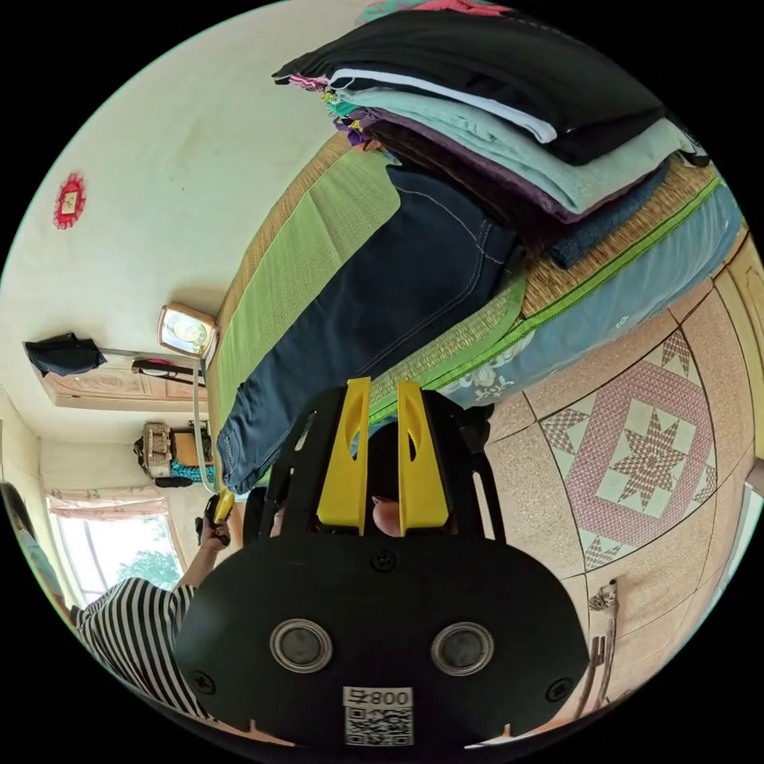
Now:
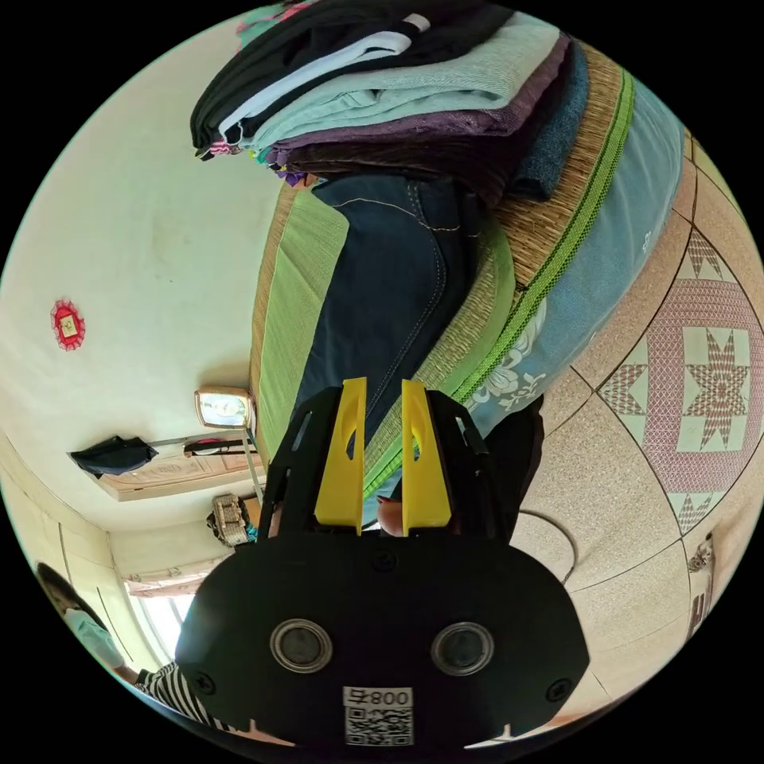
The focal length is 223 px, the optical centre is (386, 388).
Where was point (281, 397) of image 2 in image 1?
[256, 335]
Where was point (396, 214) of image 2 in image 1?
[455, 225]
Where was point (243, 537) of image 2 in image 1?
[167, 471]
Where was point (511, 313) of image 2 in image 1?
[509, 330]
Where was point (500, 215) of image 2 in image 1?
[528, 263]
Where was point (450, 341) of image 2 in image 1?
[457, 334]
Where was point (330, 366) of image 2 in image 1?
[333, 321]
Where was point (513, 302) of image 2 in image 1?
[513, 324]
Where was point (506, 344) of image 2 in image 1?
[497, 350]
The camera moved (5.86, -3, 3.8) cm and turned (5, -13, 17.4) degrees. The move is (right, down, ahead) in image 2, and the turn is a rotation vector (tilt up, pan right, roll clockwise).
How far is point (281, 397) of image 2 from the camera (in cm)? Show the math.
Match in image 1: (256, 335)
Lens distortion: too large to triangulate
Estimated depth ≈ 67.9 cm
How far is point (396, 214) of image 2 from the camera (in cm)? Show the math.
Match in image 1: (455, 225)
Lens distortion: too large to triangulate
Estimated depth ≈ 16.7 cm
